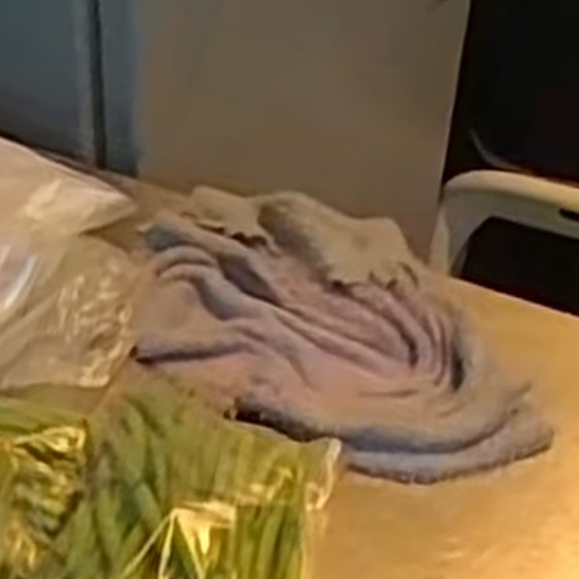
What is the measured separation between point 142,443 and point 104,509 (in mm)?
35

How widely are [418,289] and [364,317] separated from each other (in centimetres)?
3.2

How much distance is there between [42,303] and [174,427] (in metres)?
0.111

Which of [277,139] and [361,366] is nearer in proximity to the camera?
[361,366]

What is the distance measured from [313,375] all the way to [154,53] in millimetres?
628

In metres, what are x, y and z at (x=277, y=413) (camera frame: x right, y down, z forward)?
(-0.006, 0.059, 0.588)

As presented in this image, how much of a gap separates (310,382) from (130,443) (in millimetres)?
131

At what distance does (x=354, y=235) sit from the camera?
0.666m

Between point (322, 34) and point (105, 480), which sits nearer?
point (105, 480)

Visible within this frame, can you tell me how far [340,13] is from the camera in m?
1.124

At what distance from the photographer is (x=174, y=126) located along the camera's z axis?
1.289 m

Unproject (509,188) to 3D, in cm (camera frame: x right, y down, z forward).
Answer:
(23.4, -10.8, 132.9)

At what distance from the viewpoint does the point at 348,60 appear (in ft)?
3.970

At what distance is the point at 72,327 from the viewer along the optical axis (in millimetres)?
588

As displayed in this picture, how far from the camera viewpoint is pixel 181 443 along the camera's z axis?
1.670 ft

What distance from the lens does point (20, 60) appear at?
754mm

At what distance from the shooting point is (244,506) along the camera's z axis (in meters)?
0.486

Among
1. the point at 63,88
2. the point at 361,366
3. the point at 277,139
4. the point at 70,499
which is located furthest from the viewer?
the point at 277,139

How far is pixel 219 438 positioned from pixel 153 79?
2.450 ft

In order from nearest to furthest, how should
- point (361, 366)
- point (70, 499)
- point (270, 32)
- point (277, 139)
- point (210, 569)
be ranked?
1. point (210, 569)
2. point (70, 499)
3. point (361, 366)
4. point (270, 32)
5. point (277, 139)

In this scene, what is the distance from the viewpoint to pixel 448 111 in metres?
1.305

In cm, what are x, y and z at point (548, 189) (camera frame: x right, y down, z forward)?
(27.1, -10.4, 130.6)
